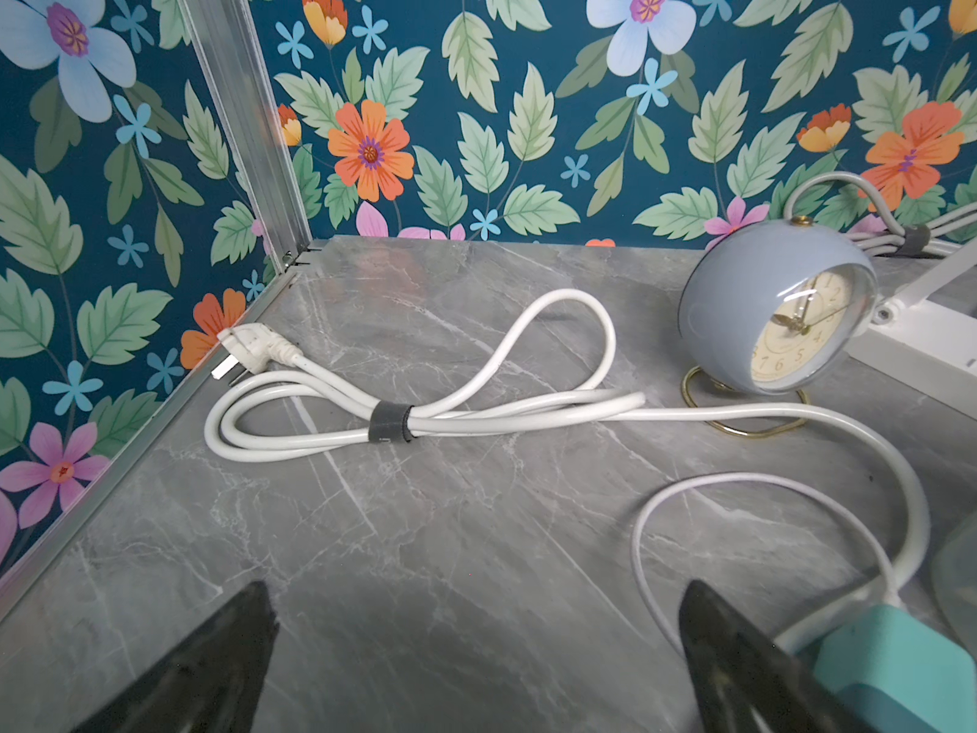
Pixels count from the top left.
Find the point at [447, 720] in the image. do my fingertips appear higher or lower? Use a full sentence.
The fingertips are higher in the image.

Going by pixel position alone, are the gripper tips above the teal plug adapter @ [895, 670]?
Yes.

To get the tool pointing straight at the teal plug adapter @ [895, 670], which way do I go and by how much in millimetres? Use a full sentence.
Aligning the claw with the teal plug adapter @ [895, 670] in the end effector's frame takes 124 mm to the right and 42 mm down.

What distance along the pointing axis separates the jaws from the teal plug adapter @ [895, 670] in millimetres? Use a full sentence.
Only counting the approach direction, the teal plug adapter @ [895, 670] is forward of the fingertip plane by 9 mm.

